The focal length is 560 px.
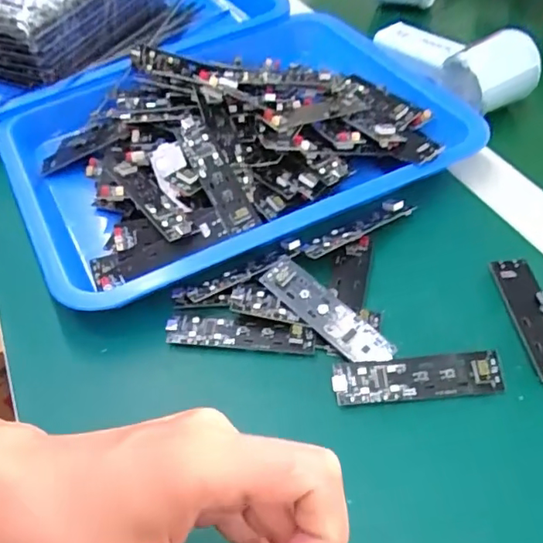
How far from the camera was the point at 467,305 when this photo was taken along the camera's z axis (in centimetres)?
36.3

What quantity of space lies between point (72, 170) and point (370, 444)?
328 mm

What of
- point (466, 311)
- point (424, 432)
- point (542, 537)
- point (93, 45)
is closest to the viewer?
point (542, 537)

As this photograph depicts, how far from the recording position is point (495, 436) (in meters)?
0.304

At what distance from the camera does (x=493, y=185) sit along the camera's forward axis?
0.443 meters

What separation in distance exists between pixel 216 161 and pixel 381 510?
0.784 feet

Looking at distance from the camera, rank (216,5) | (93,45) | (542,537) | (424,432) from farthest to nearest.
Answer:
(216,5)
(93,45)
(424,432)
(542,537)

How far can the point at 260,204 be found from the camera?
395 mm

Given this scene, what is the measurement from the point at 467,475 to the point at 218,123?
0.273m

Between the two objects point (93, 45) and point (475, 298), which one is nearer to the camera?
point (475, 298)

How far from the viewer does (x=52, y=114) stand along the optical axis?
48.7 cm

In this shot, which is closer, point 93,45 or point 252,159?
point 252,159

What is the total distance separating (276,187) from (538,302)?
0.182m

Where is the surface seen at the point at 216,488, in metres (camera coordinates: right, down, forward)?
(-0.017, 0.067, 0.169)

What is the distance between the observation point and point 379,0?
64.3 cm

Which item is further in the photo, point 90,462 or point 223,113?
point 223,113

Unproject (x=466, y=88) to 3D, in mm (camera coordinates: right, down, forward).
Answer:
(153, -145, 477)

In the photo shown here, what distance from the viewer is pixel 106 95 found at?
488mm

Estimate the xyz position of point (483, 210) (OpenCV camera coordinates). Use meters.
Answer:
(0.151, -0.044, 0.428)

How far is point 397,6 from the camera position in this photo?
648mm

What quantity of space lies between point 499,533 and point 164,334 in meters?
0.211

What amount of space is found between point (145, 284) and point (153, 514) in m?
0.197

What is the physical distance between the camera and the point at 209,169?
1.242ft
